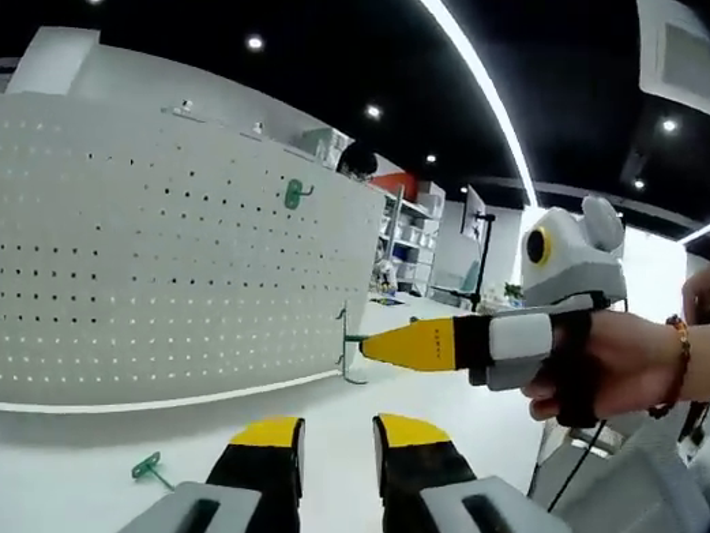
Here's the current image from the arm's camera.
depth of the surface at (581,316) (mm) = 116
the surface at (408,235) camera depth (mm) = 4426
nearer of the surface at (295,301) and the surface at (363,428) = surface at (363,428)
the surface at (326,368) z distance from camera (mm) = 533
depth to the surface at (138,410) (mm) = 262
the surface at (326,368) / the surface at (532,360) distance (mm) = 467
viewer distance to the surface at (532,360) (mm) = 116
